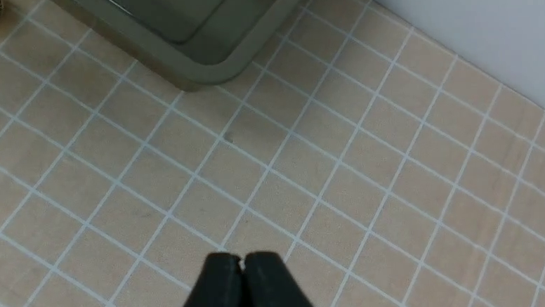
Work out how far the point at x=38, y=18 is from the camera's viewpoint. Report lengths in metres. 0.521m from the camera.
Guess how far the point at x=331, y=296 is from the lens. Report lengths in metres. Somewhere near 0.500m.
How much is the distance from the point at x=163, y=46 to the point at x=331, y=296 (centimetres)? 22.9cm or so.
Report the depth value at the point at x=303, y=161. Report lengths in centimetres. 53.5cm from the camera.
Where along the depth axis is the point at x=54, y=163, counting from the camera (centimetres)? The camera is 48.1cm from the point at x=54, y=163.
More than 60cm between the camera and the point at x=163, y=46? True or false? False.
